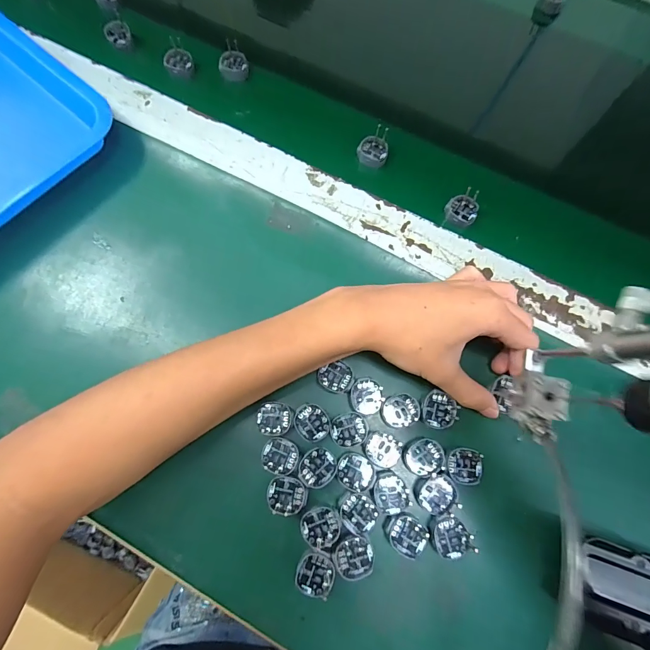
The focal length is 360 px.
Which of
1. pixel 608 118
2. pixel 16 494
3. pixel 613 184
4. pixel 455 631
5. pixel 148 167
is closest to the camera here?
pixel 16 494

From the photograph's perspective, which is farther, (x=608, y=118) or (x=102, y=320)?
(x=608, y=118)

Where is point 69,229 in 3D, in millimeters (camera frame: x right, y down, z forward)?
(-233, -87, 326)

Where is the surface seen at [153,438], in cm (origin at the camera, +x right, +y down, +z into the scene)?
(-10.5, 7.0, 22.0)

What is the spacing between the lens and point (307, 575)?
9.59 inches

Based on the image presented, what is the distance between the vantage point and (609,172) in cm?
63.9

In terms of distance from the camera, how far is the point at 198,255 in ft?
1.033

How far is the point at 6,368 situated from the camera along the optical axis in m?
0.288

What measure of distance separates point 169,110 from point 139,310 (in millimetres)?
210

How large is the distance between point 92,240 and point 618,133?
777 millimetres

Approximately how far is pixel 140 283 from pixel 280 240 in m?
0.127

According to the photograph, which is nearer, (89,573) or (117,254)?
(117,254)

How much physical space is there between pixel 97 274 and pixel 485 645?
409 mm

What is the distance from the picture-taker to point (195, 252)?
1.036 ft

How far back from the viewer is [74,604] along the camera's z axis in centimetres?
70.8

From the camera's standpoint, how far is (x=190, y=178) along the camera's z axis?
0.332 m

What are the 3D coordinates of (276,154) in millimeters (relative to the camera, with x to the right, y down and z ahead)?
(-47, -164, 346)

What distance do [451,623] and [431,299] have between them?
0.225 m

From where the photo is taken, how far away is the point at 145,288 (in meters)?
0.309

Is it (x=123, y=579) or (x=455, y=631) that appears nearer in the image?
(x=455, y=631)

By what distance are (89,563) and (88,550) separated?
0.030 meters

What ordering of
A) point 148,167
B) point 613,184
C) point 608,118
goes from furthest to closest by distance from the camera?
1. point 613,184
2. point 608,118
3. point 148,167

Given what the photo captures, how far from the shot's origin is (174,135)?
350 millimetres
